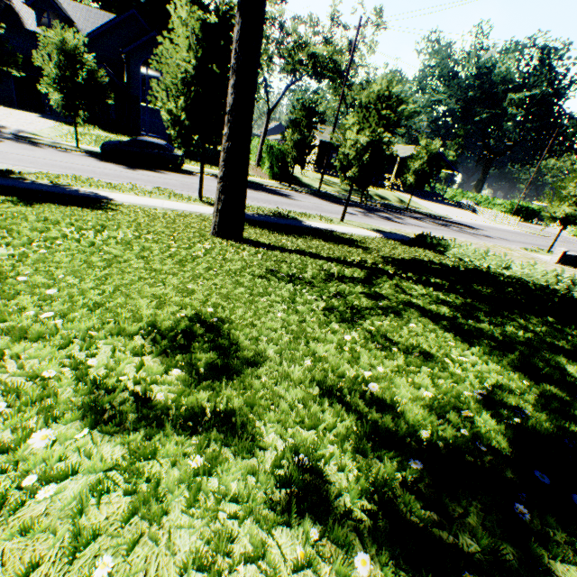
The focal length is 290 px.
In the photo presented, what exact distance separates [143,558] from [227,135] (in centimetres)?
695

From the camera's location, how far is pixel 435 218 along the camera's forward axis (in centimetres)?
2742

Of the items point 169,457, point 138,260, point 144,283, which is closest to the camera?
point 169,457

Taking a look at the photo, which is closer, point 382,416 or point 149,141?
point 382,416

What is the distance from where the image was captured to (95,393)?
1.88m

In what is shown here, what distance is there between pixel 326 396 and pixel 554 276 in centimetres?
1002

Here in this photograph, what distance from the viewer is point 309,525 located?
138 cm

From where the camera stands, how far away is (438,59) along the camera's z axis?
78.6 metres

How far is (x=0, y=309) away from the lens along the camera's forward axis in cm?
254

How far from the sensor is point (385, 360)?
2756mm

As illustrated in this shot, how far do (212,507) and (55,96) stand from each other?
24.7 metres

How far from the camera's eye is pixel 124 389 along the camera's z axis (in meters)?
1.95

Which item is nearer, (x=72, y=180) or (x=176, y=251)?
(x=176, y=251)

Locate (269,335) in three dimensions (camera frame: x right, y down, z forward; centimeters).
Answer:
(-19, 47, 284)

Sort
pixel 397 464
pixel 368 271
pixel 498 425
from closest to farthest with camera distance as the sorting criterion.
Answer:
1. pixel 397 464
2. pixel 498 425
3. pixel 368 271

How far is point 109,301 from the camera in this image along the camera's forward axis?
9.80 ft

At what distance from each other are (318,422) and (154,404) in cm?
106

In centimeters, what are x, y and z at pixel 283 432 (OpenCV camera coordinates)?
(-3, 89, 178)

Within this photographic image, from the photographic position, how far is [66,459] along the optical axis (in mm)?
1474

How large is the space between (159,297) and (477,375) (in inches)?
132

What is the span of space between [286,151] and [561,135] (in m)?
81.9

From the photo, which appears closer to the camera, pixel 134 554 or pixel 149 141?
pixel 134 554

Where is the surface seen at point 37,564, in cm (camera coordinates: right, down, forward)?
(-94, 103, 108)
